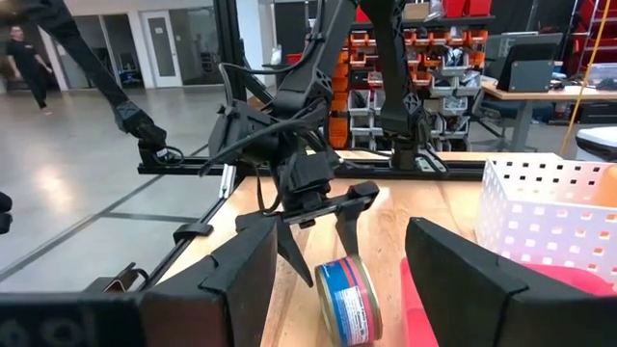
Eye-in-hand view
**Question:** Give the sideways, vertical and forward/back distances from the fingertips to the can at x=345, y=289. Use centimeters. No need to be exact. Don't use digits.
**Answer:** Right two centimetres, down thirteen centimetres and forward twelve centimetres

